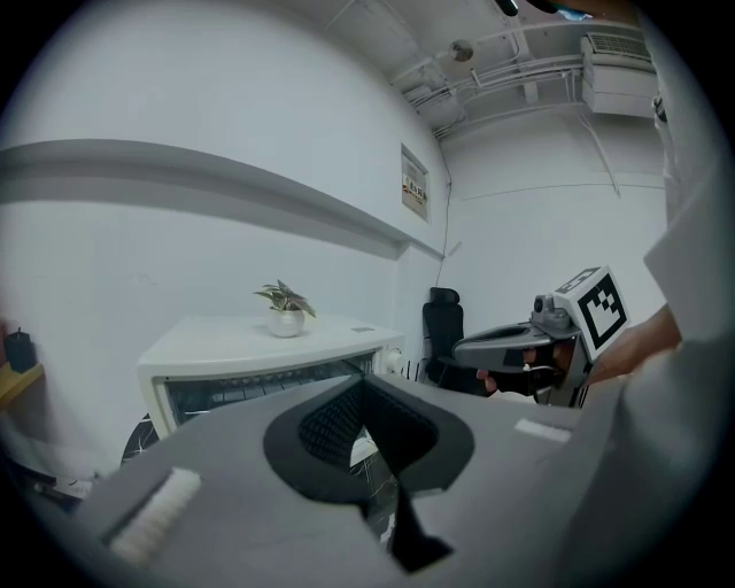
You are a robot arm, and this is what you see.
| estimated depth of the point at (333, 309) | 35.8 inches |
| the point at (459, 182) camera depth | 61.7 inches |
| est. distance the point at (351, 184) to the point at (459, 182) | 60.4 inches |
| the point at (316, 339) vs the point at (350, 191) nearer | The point at (316, 339) |
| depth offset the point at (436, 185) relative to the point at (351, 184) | 28.7 inches |
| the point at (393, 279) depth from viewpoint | 50.0 inches |
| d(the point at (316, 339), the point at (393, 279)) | 41.7 inches |
